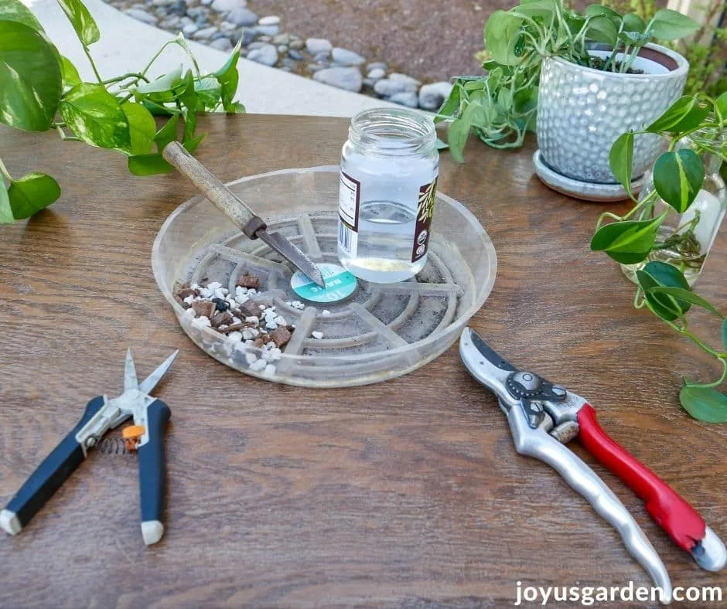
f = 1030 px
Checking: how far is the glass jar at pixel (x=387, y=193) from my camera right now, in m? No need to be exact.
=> I'd say 0.83 meters.
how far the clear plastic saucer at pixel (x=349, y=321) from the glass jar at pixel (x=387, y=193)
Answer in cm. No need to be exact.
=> Close to 11 centimeters.
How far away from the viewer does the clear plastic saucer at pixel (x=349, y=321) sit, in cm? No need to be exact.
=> It's about 79 centimeters away.
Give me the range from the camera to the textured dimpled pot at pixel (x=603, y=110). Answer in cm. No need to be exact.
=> Looks like 89 centimeters.
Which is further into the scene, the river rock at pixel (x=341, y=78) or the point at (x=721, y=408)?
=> The river rock at pixel (x=341, y=78) is deeper.
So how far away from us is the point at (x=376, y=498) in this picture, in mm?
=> Roughly 658 millimeters from the viewpoint.
